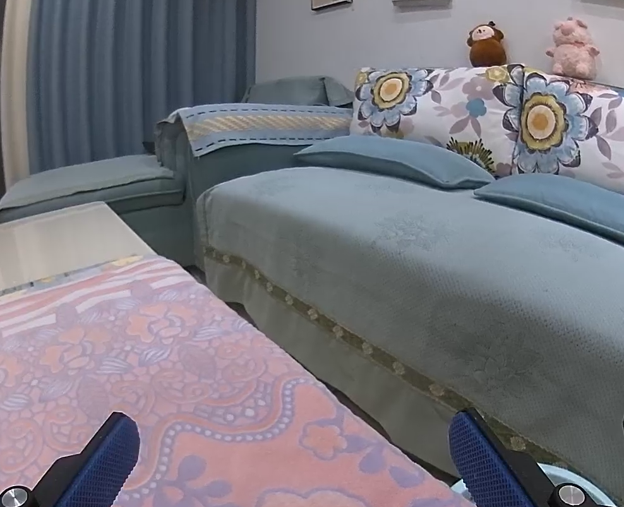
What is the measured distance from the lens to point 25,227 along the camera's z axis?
2.754 ft

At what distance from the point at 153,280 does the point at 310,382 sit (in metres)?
0.280

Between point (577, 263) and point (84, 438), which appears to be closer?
point (84, 438)

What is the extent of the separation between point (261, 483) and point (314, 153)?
1.190 metres

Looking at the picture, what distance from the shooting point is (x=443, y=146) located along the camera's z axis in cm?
113.5

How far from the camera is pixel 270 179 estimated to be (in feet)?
3.635

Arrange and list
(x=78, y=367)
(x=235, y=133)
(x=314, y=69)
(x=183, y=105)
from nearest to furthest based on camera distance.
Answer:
(x=78, y=367) < (x=235, y=133) < (x=314, y=69) < (x=183, y=105)

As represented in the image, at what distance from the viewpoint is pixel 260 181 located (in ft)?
3.618

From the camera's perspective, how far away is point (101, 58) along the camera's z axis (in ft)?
6.109

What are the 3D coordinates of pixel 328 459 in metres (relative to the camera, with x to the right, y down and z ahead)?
(0.011, 0.130, 0.222)

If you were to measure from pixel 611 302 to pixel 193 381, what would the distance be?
0.532 m

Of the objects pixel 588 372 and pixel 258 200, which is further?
pixel 258 200

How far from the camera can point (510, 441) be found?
0.487 m

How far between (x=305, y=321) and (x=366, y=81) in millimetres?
1015

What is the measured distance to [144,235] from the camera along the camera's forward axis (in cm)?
134.2

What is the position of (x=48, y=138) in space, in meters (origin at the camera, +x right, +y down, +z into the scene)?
(-1.497, -0.725, 1.815)

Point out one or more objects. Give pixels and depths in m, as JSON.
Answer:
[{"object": "pink floral cloth", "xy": [55, 394], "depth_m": 0.262}]

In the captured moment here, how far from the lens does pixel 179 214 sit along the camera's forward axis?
1.375 meters
